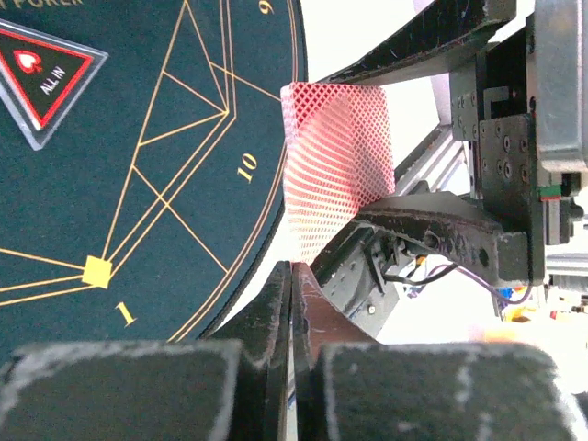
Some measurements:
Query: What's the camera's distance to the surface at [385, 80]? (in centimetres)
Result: About 19.7 centimetres.
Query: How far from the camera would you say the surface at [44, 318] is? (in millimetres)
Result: About 217 millimetres.
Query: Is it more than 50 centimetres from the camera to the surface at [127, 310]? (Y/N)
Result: N.
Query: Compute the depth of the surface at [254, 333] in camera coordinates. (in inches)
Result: About 3.2 inches.
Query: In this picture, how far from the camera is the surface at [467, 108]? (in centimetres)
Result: About 19.1 centimetres.
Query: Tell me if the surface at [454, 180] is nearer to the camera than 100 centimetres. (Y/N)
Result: Y.
